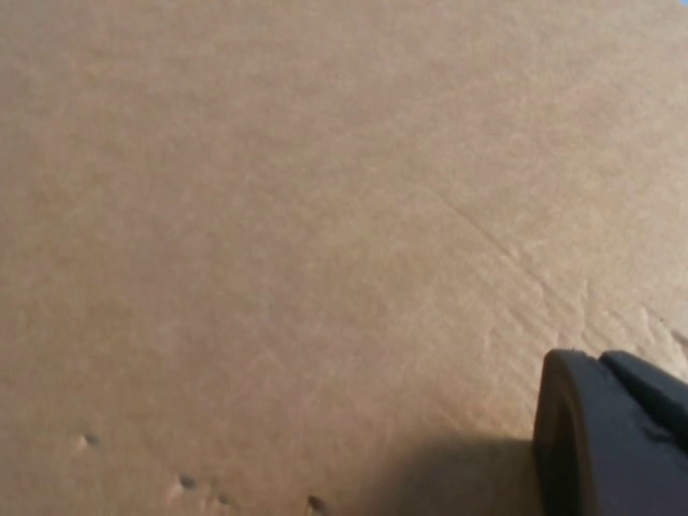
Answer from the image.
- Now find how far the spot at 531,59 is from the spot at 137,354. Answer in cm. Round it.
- 16cm
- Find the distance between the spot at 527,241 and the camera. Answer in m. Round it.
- 0.16m
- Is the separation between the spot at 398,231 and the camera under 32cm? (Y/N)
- Y
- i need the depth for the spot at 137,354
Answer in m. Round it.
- 0.12m
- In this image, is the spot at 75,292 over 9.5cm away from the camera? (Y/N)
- Y
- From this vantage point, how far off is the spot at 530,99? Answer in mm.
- 200mm
